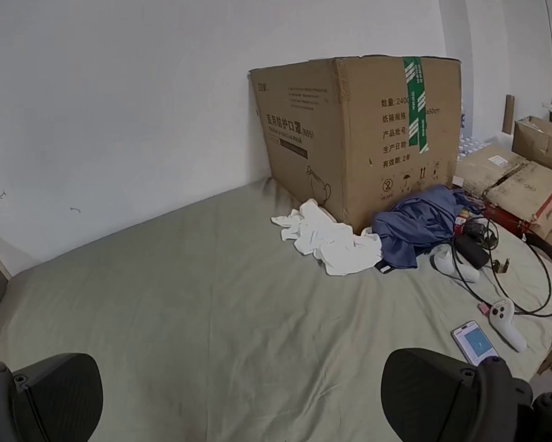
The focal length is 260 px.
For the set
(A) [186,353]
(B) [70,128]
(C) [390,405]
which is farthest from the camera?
(B) [70,128]

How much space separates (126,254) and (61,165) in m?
0.498

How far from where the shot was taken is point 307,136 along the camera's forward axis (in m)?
0.763

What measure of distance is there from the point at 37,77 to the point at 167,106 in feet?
1.921

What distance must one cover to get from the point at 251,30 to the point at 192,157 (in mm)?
612

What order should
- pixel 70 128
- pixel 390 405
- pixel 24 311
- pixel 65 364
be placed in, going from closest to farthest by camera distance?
pixel 65 364 → pixel 390 405 → pixel 24 311 → pixel 70 128

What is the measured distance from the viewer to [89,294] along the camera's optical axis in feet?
2.270

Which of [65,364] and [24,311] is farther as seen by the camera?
[24,311]

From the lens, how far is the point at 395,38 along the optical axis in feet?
3.757

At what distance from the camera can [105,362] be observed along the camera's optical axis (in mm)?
478

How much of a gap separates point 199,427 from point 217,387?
89mm

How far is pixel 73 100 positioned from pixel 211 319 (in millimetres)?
972

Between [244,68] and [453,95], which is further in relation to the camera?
[244,68]

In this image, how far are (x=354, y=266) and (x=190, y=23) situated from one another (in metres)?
1.046

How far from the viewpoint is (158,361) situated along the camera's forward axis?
0.484 meters

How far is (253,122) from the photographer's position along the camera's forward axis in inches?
43.26

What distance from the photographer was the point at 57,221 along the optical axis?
0.908 m

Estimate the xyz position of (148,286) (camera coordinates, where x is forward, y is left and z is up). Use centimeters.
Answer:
(69.9, 37.8, -19.6)

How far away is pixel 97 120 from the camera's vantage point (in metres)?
0.822

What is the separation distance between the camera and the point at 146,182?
1023 mm

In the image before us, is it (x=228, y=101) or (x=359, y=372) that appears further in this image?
(x=228, y=101)

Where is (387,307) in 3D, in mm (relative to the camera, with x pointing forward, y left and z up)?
(534, -255, -189)

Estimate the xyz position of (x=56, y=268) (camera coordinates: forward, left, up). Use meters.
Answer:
(0.848, 0.946, -0.207)
